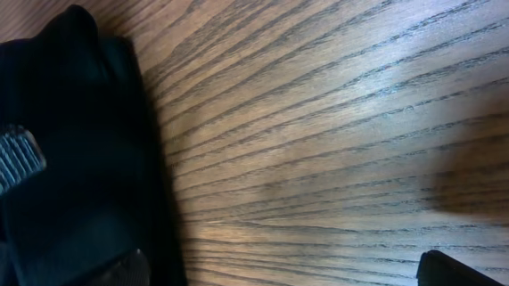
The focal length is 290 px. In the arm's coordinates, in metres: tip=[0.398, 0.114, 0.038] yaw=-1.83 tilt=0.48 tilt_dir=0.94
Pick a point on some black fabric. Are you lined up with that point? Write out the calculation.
Black fabric: at (87, 212)
Where the gripper would land: (327, 210)
Error right in the picture ≈ -0.120 m
Error up in the picture ≈ -0.010 m
Picture right, in the arm's axes = (cos(yaw), sin(yaw)) = (cos(-1.83), sin(-1.83)) = (-0.256, -0.967)
Picture up, in the arm's axes = (-sin(yaw), cos(yaw)) = (0.967, -0.256)
Move = error right × picture right + error up × picture up = -0.120 × (-0.256, -0.967) + (-0.010) × (0.967, -0.256) = (0.021, 0.119) m
New position = tip + move = (0.398, 0.114) + (0.021, 0.119) = (0.419, 0.233) m
Length of the move = √(0.021² + 0.119²) = 0.121 m
Lined up (within 0.02 m)? 0.121 ≥ 0.02, so no
